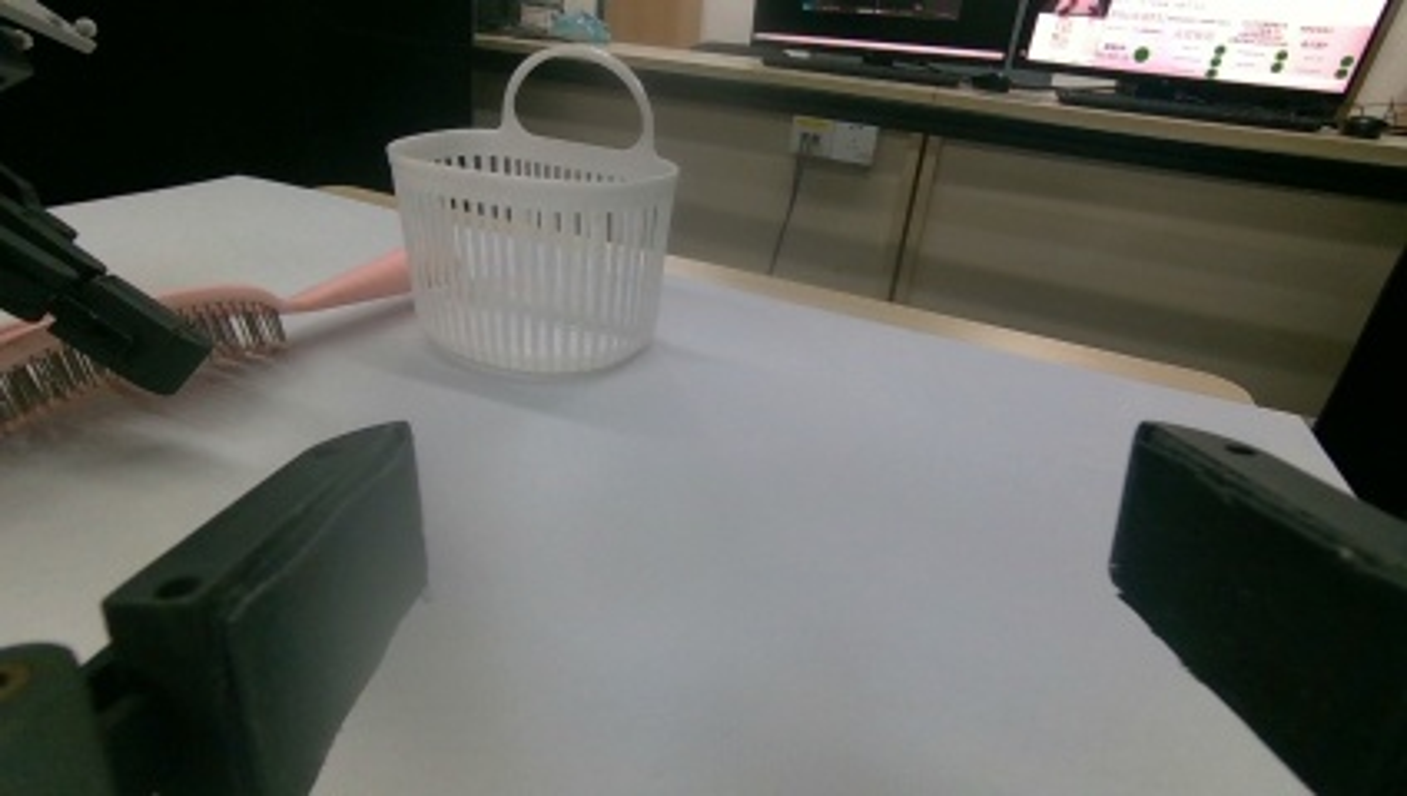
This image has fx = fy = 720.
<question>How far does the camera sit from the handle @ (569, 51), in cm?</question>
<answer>35.7 cm</answer>
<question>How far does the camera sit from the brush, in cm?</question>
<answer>31.9 cm</answer>
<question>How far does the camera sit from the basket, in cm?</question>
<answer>30.0 cm</answer>
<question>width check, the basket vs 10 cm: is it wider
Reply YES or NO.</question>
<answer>YES</answer>
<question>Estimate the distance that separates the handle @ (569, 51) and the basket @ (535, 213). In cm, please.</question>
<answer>11.1 cm</answer>
